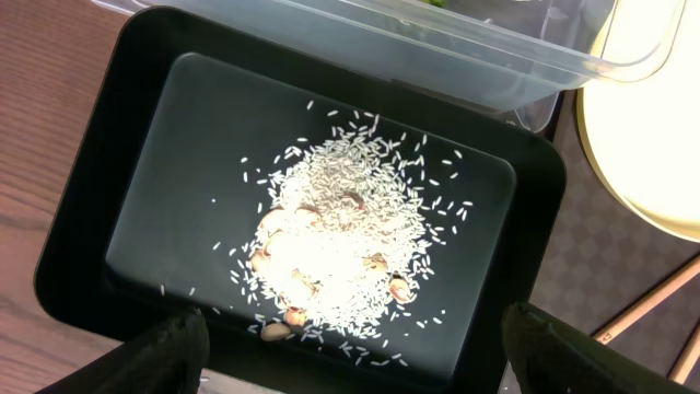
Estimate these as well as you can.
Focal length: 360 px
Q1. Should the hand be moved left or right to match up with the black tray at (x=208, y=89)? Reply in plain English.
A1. Horizontally, the black tray is offset from the gripper to the left.

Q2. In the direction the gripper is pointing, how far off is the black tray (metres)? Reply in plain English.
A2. The black tray lies ahead of the gripper tips, along the gripper axis, by 0.173 m.

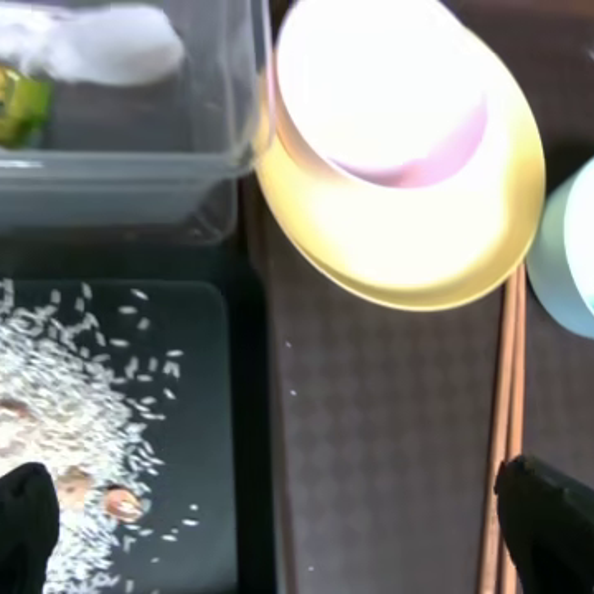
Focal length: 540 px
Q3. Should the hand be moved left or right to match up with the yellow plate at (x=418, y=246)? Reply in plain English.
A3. Horizontally, the yellow plate is offset from the gripper to the right.

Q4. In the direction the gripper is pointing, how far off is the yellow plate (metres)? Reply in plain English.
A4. The yellow plate lies ahead of the gripper tips, along the gripper axis, by 0.222 m.

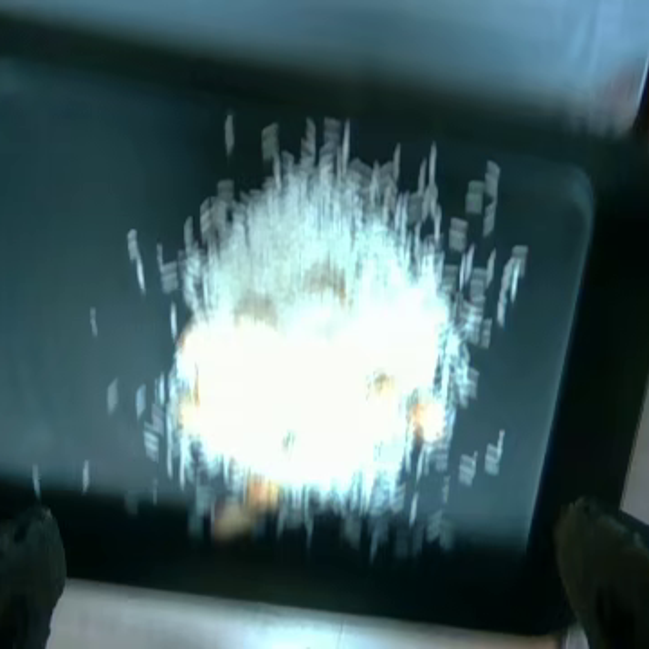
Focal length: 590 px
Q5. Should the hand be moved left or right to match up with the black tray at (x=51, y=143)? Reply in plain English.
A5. Horizontally, the black tray is offset from the gripper to the left.

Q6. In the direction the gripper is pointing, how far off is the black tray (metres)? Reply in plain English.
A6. The black tray lies ahead of the gripper tips, along the gripper axis, by 0.160 m.

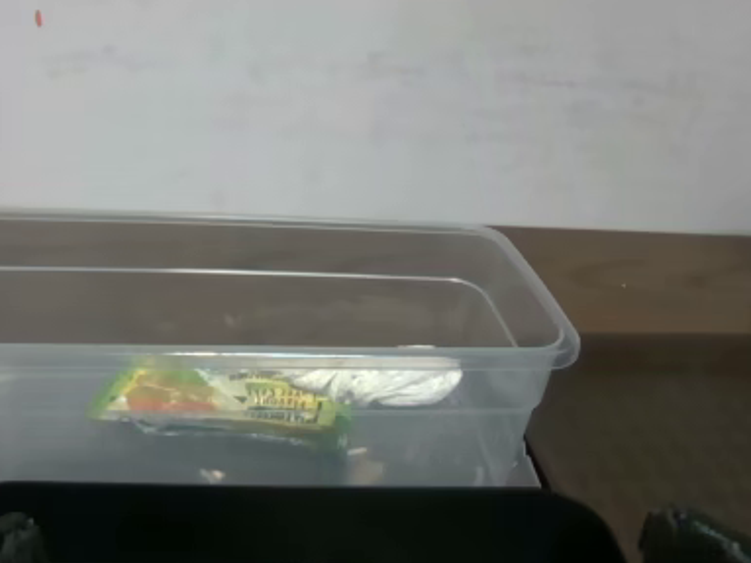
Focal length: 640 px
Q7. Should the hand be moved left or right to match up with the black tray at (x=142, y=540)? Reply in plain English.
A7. Horizontally, the black tray at (x=142, y=540) is offset from the gripper to the left.

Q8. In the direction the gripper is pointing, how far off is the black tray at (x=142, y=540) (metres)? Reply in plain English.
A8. The black tray at (x=142, y=540) lies ahead of the gripper tips, along the gripper axis, by 0.129 m.

